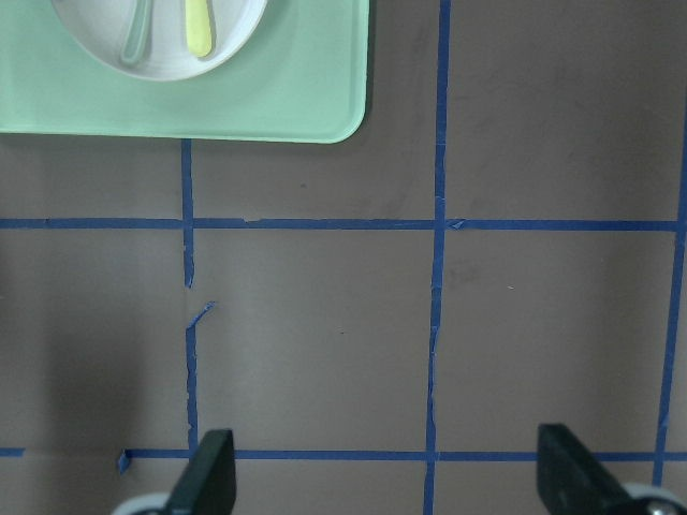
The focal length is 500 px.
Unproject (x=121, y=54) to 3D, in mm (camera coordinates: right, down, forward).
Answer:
(-208, -191, 462)

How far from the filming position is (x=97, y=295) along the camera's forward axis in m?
0.494

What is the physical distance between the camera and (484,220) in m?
0.486

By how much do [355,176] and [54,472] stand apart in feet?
1.441

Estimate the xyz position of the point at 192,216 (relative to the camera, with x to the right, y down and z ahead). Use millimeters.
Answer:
(-148, -42, 484)

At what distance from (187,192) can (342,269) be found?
168 millimetres

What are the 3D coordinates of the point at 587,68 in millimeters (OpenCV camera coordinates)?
(228, -180, 466)

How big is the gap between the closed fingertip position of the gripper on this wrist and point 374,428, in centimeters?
37.3

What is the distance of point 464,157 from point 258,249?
21.8 centimetres

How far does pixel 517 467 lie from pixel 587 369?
0.411 ft

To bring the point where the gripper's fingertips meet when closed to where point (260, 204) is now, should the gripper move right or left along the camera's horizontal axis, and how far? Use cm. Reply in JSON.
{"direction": "left", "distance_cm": 9.4}

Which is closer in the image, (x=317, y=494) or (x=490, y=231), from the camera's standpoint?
(x=490, y=231)

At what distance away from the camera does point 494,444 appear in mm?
517

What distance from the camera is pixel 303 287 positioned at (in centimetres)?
49.4

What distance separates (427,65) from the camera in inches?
18.36

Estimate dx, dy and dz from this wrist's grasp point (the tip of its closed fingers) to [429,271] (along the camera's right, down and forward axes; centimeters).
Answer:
(7.2, -4.5, 33.2)

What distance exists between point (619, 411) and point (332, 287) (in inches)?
12.75

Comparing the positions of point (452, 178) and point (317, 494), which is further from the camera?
point (317, 494)

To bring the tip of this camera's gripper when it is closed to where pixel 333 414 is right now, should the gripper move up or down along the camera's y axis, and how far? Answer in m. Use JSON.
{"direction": "down", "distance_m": 0.102}

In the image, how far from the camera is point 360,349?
50.3 cm

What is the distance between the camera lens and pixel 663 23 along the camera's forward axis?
0.461 meters

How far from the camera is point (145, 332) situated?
0.499 m

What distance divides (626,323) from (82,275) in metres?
0.545

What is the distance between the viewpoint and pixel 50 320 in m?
0.497
